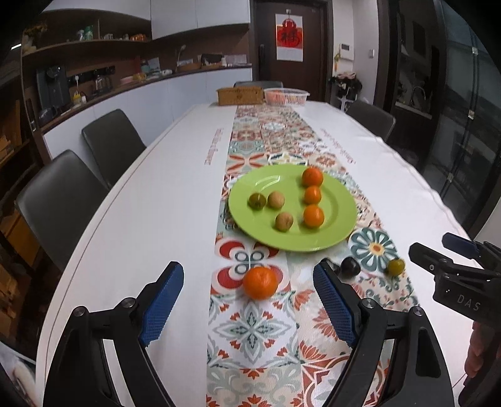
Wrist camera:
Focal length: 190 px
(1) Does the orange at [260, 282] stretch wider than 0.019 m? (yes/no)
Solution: Yes.
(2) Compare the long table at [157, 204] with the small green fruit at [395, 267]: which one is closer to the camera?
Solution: I'd say the small green fruit.
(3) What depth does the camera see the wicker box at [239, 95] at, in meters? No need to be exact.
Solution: Approximately 0.93 m.
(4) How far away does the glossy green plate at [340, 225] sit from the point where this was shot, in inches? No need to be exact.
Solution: 11 in from the camera.
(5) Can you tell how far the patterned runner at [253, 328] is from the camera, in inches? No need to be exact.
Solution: The camera is 7 in from the patterned runner at [253, 328].
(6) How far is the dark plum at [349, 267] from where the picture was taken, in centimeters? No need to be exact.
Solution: I'd estimate 22 cm.
